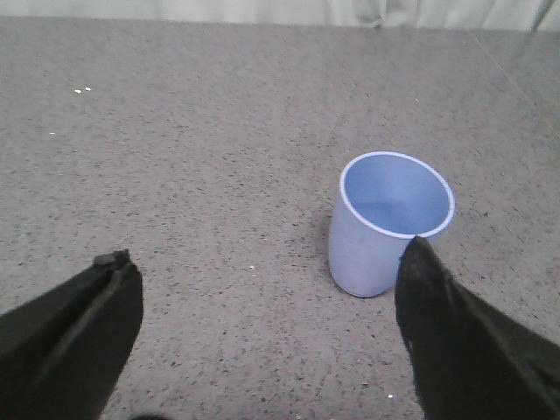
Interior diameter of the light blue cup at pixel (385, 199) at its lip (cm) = 7.5
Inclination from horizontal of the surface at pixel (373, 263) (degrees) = 81
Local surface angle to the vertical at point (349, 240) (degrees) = 6
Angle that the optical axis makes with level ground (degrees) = 50
